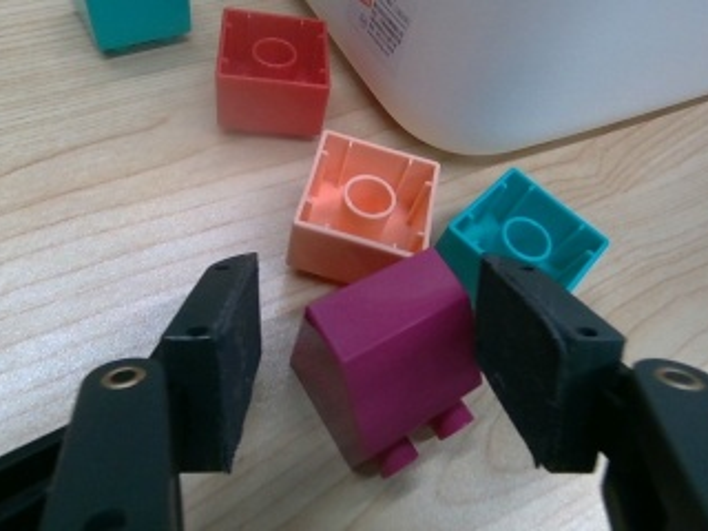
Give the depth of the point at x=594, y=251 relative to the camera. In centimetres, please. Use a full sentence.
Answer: The estimated depth of the point at x=594, y=251 from the camera is 12.8 centimetres.
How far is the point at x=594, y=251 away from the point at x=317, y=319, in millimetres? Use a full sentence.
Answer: Between the point at x=594, y=251 and the point at x=317, y=319, the distance is 82 millimetres.
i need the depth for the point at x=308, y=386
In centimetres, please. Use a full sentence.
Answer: The range from the camera to the point at x=308, y=386 is 11.0 centimetres.
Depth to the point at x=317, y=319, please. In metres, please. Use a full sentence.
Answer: The point at x=317, y=319 is at a depth of 0.084 metres.
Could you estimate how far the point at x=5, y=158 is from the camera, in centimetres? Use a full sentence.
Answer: Seen from the camera, the point at x=5, y=158 lies at a depth of 12.6 centimetres.
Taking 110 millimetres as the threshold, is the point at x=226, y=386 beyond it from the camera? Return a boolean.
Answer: false
